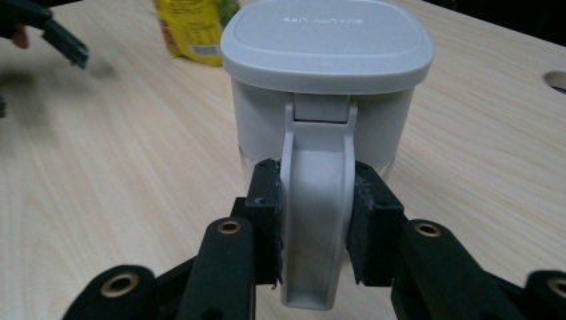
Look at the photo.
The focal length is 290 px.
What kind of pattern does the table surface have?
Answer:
It has a light wood-grain pattern.
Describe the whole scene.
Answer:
A black gripper is closed around the grey handle of a lidded container on a light wood-look table. A yellow package stands behind it, and part of another dark device shows at the upper left.
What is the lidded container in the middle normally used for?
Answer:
It is normally used for holding things inside and keeping them covered.
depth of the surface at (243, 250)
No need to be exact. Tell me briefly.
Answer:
I'd estimate 0.06 m.
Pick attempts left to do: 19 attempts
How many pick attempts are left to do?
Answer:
19 attempts
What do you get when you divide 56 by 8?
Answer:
Dividing 56 by 8 gives 7.
